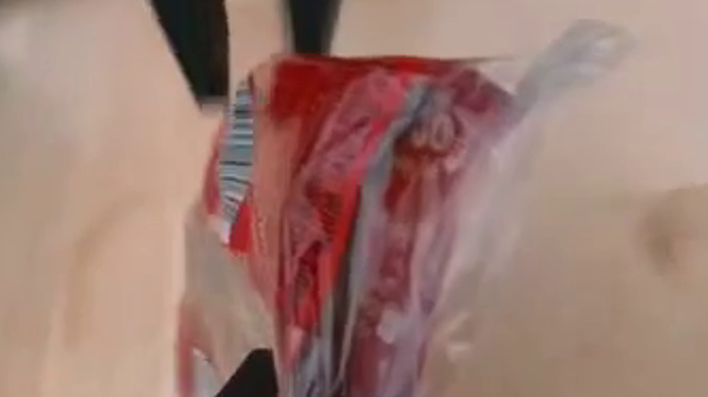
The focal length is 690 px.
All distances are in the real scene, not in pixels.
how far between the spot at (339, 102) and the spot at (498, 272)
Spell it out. One hundred forty-seven millimetres.
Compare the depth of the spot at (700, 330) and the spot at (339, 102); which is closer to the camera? The spot at (339, 102).
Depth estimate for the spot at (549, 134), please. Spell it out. Two hundred forty-nine millimetres.
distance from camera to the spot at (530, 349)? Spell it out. Two hundred seven millimetres.
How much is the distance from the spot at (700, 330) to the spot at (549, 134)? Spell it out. Eighty millimetres.
